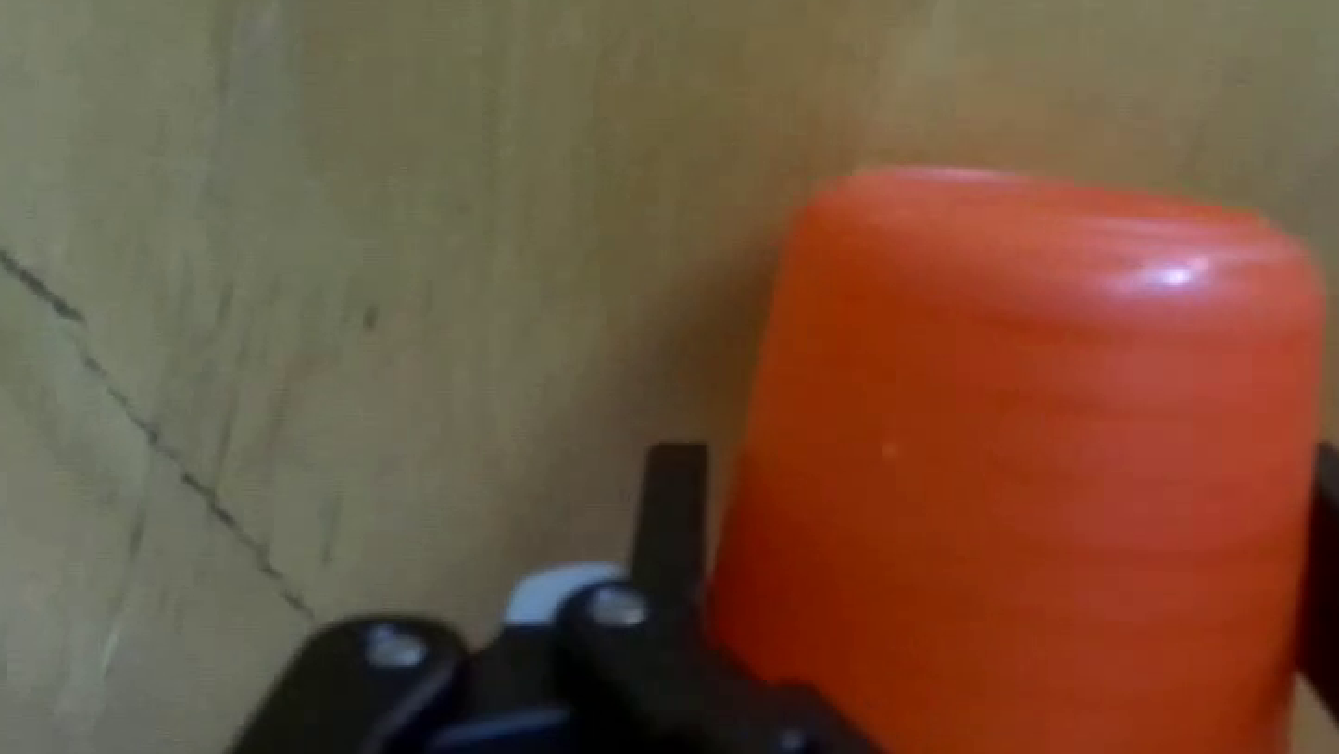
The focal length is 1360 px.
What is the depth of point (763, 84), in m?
0.171
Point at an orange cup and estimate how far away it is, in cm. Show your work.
Pixel: (1010, 547)
Edge pixels: (738, 466), (1306, 523)
Span in the image = √((1306 - 738)² + (523 - 466)²) = 571 px
Physical span ≈ 6.0 cm
Depth = focal length × physical span / span in the image = 1360 × 6.0 / 571 = 14.3 cm
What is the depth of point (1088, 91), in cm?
17.3
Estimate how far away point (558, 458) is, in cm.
18.9
